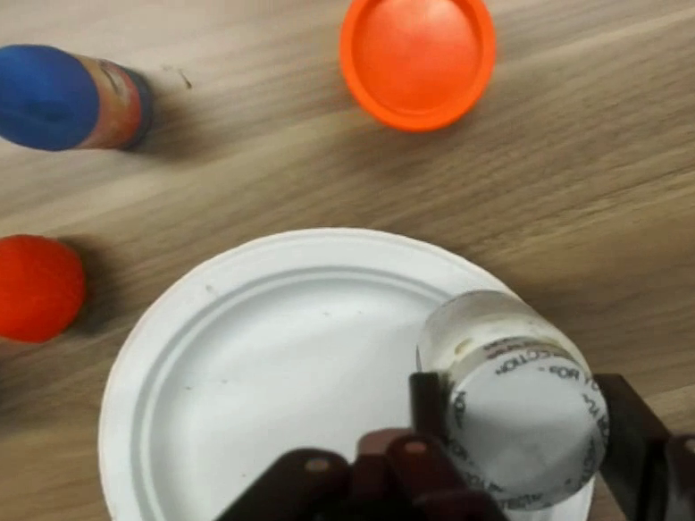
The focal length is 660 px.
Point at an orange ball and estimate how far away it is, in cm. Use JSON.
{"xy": [20, 289], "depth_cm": 24.7}
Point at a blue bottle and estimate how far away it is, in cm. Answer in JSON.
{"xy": [40, 99], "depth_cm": 19.5}
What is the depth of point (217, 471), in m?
0.311
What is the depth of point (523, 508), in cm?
15.8
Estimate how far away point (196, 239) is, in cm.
28.4
